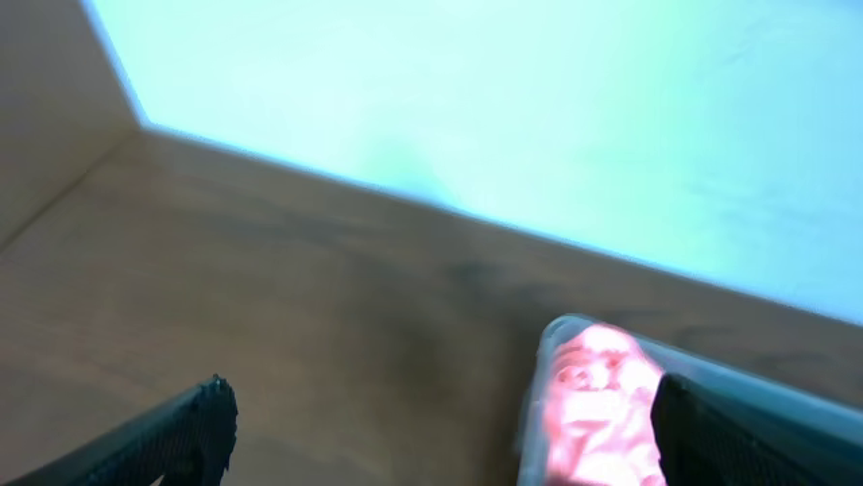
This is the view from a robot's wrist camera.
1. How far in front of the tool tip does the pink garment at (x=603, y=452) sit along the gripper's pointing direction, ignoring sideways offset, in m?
0.162
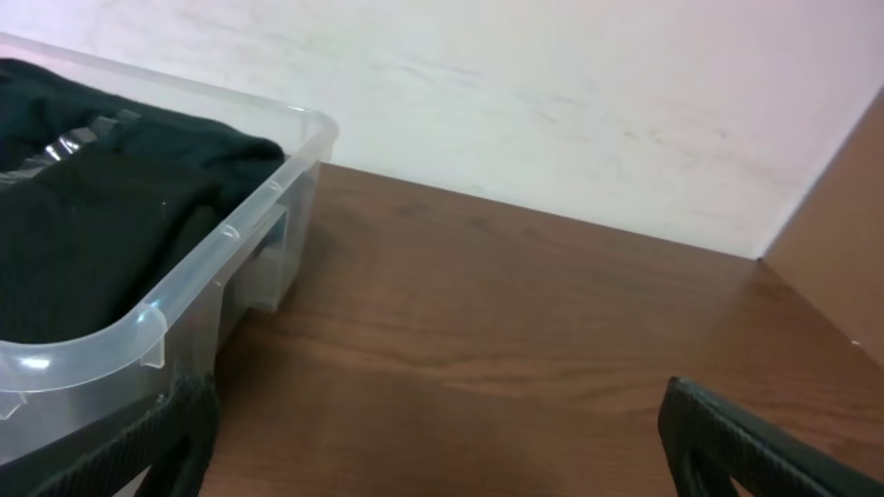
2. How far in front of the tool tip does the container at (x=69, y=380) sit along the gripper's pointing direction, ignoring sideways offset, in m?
0.028
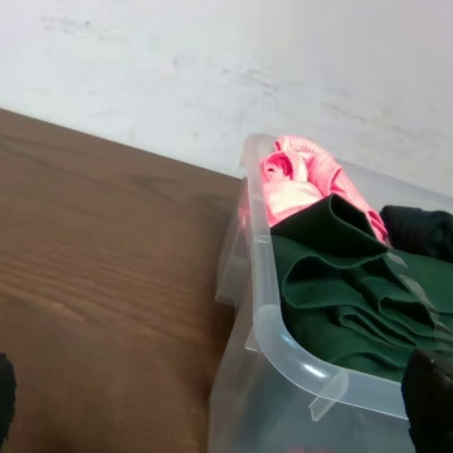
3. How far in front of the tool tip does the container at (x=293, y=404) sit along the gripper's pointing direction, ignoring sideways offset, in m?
0.047
